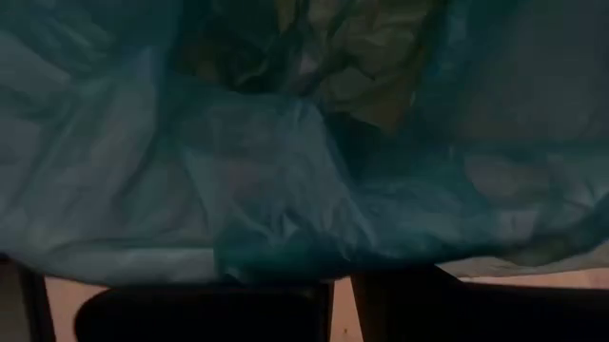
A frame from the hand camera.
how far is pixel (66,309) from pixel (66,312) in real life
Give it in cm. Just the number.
0.3
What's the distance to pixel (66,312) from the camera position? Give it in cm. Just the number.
30.3
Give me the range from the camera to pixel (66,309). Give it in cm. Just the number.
30.4
